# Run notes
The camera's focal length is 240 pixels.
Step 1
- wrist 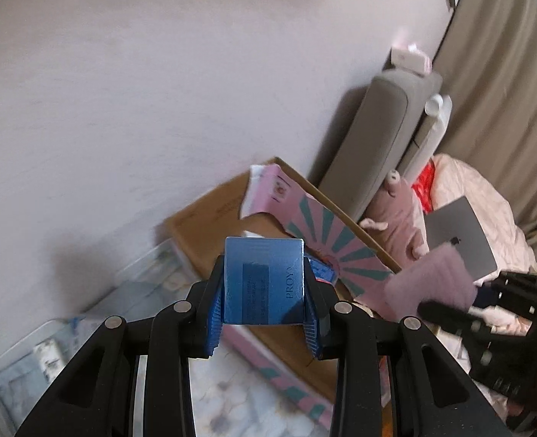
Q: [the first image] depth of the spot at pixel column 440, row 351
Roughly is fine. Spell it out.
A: Five centimetres
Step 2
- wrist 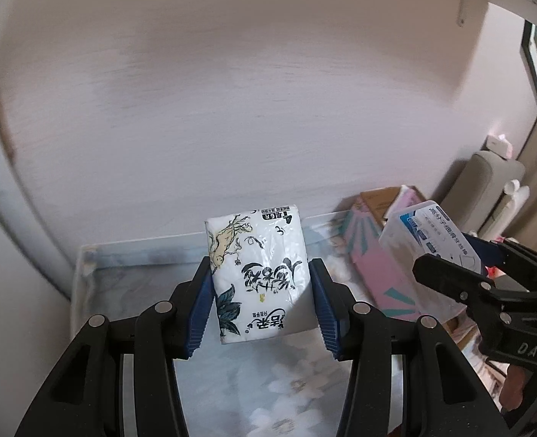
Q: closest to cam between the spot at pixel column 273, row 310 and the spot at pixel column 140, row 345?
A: The spot at pixel column 140, row 345
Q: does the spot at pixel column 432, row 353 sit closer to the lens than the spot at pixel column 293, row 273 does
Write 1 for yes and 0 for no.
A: 1
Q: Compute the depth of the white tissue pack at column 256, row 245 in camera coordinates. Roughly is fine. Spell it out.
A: Eleven centimetres
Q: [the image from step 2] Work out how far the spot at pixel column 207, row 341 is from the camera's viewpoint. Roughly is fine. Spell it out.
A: Thirty-one centimetres
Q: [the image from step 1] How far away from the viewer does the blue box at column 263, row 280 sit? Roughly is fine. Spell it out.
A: Ten centimetres
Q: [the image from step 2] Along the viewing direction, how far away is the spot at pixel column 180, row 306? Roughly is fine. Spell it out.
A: Eight centimetres
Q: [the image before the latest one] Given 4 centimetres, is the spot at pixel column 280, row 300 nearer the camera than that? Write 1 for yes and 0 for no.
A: 0
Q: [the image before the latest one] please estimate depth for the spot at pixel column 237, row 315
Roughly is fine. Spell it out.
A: Ten centimetres
